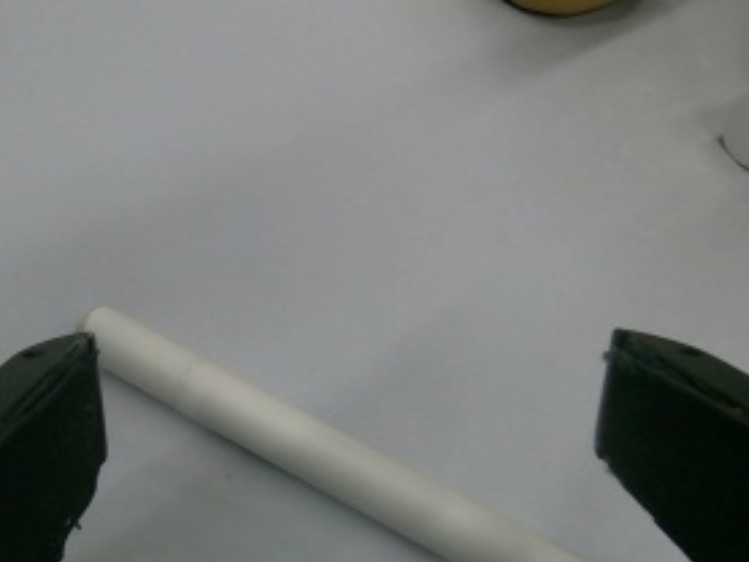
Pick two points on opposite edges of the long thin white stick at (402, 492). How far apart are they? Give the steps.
Physical span: about 1.2 cm
Edge pixels: (386, 524), (412, 474)
Apparent span = sqrt((412 - 386)^2 + (524 - 474)^2) = 56 px
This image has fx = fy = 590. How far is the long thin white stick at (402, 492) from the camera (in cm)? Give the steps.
Distance from the camera = focal length * physical span / apparent span = 590 * 1.2 / 56 = 12.6 cm
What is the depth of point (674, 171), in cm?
18.7
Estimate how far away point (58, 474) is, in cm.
7.6
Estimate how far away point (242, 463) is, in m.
0.130
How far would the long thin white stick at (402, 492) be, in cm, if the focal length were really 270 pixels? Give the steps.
Distance from the camera = focal length * physical span / apparent span = 270 * 1.2 / 56 = 5.8 cm
